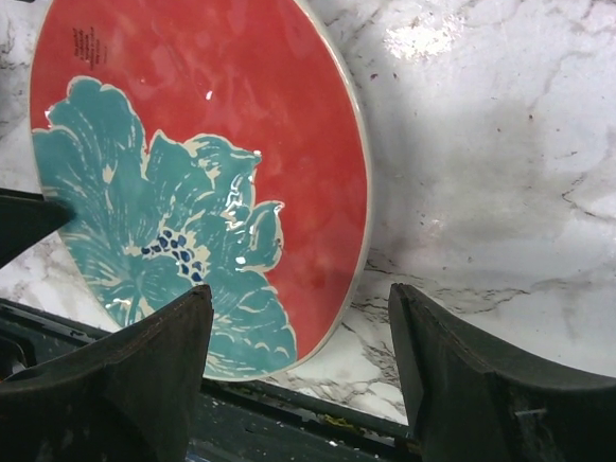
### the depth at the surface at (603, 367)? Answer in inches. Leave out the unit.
6.1

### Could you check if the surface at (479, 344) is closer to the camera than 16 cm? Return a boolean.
True

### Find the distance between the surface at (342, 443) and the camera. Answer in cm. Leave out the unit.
23.2

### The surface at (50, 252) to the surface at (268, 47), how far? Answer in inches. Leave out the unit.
10.3

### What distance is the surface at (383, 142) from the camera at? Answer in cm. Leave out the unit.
17.4

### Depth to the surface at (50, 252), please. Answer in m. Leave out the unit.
0.327

